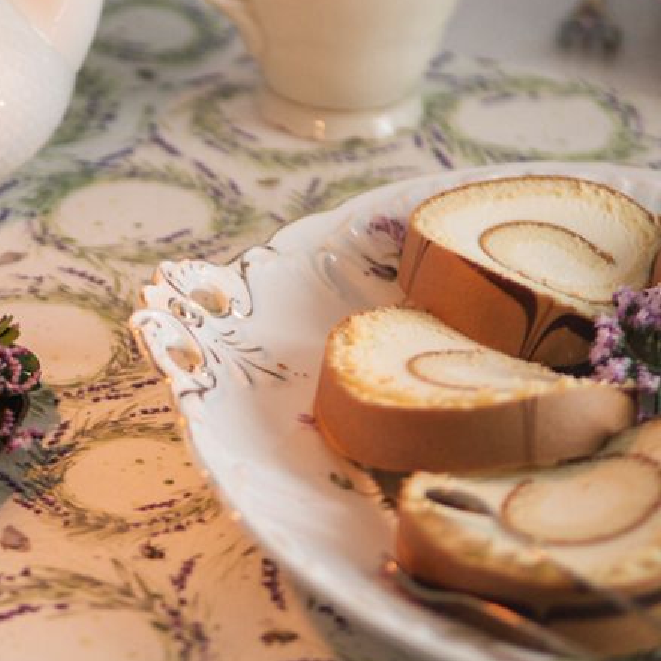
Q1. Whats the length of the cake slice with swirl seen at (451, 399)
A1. approximately 8 centimeters

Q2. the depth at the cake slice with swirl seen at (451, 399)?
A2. approximately 65 centimeters

